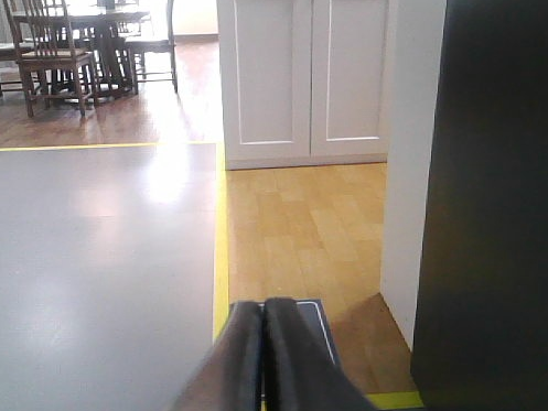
Range to the spot at pixel (191, 381) in metres? Just the number.
0.08
Point to a fridge, then give the depth in metres.
(516, 201), 0.81 metres
What's the depth of the spot at pixel (274, 56) in this frame in metres? Just the number.
2.39
Say which is more distant from the camera: the spot at pixel (366, 276) or the white cabinet.
white cabinet
